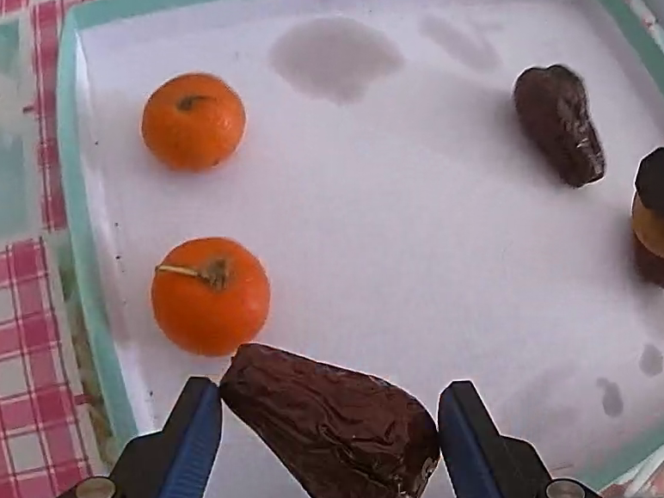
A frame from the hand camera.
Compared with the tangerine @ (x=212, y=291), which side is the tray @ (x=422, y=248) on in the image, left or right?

Right

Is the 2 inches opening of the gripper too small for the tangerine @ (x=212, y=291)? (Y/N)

N

